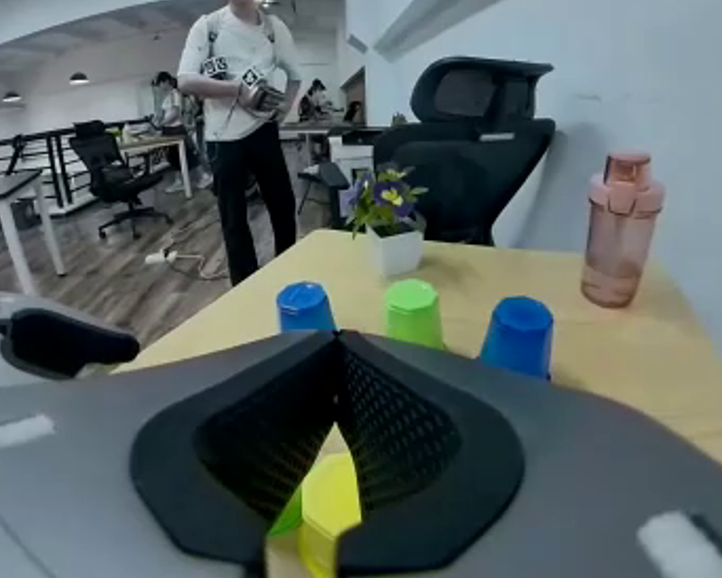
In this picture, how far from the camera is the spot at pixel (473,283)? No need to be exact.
43 centimetres

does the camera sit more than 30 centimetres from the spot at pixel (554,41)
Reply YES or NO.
YES

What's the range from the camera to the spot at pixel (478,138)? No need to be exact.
61 centimetres

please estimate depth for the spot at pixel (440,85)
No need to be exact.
56 centimetres

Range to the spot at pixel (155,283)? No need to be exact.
176 centimetres

